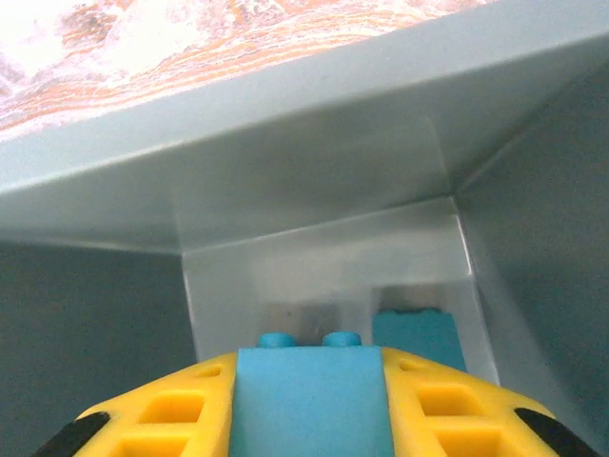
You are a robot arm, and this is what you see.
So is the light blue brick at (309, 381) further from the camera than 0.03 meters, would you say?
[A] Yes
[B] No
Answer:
A
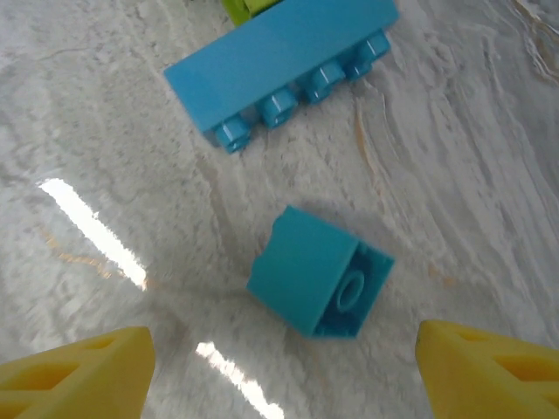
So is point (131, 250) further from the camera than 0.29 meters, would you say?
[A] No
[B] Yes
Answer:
A
